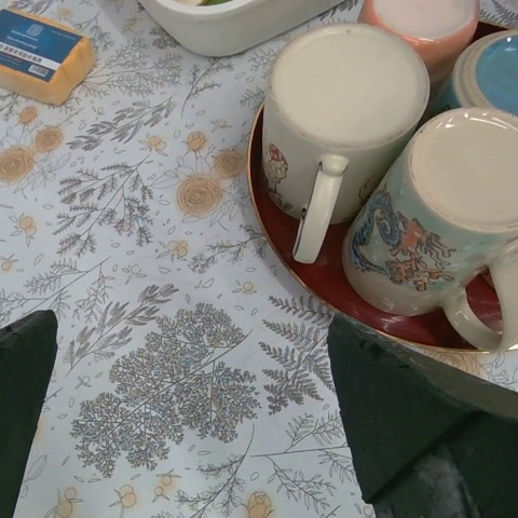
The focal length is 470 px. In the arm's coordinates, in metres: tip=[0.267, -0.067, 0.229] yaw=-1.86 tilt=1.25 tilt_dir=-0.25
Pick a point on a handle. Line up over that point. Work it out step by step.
Handle: pixel (331, 167)
Going straight down, the gripper lands at: (226, 394)
Error right in the picture: about 0.074 m
Error up in the picture: about 0.124 m
Picture right, in the arm's axes = (cos(yaw), sin(yaw)) = (cos(-1.86), sin(-1.86)) = (-0.285, -0.958)
Picture up, in the arm's axes = (-sin(yaw), cos(yaw)) = (0.958, -0.285)
Move = error right * picture right + error up * picture up = 0.074 * (-0.285, -0.958) + 0.124 * (0.958, -0.285) = (0.098, -0.106) m
Goal = tip + move = (0.267, -0.067) + (0.098, -0.106) = (0.365, -0.173) m
Length of the move = sqrt(0.098^2 + (-0.106)^2) = 0.144 m
Lined up already (within 0.02 m)? 0.144 >= 0.02, so no
